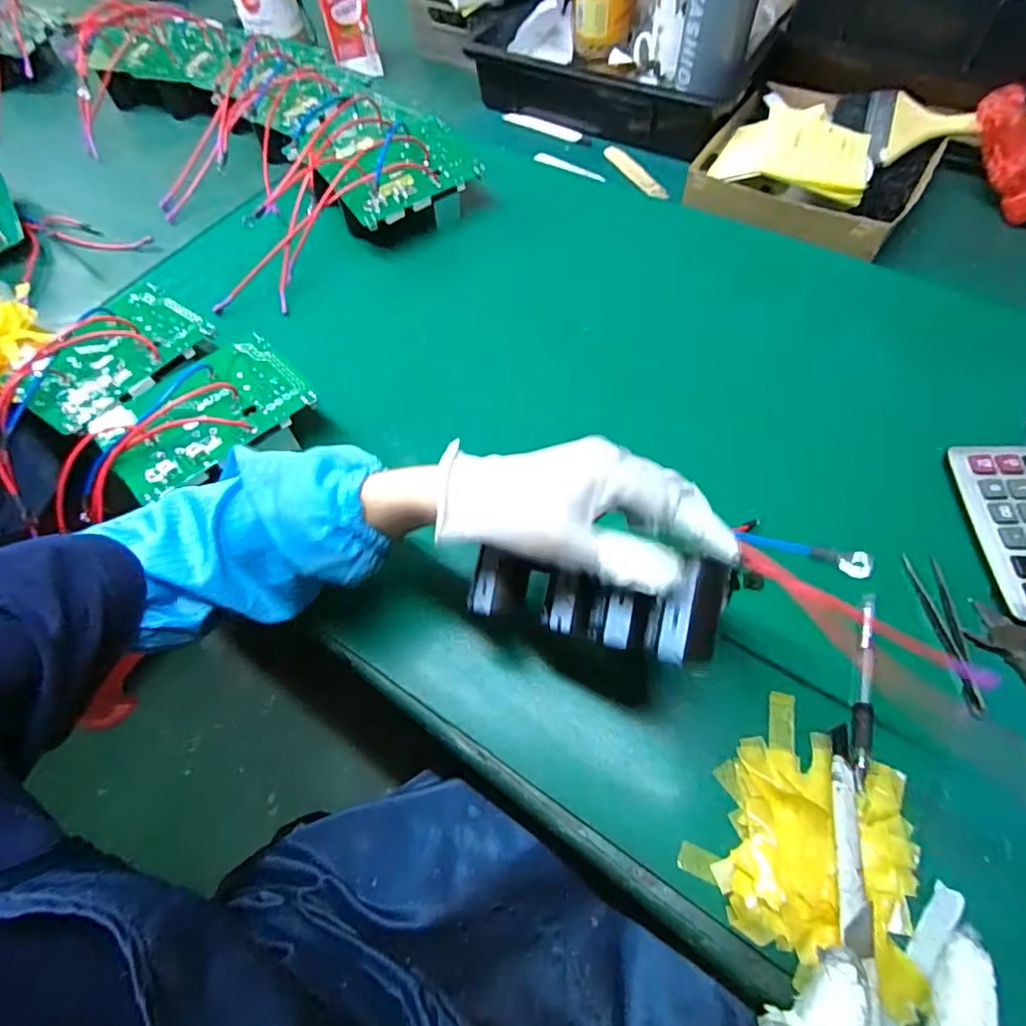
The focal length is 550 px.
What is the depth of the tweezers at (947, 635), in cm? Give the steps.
Edge pixels: (906, 555), (977, 715)
Real size across the view ≈ 12.3 cm
Apparent size = √((977 - 906)² + (715 - 555)²) = 175 px
Distance = focal length × real size / apparent size = 550 × 12.3 / 175 = 38.7 cm
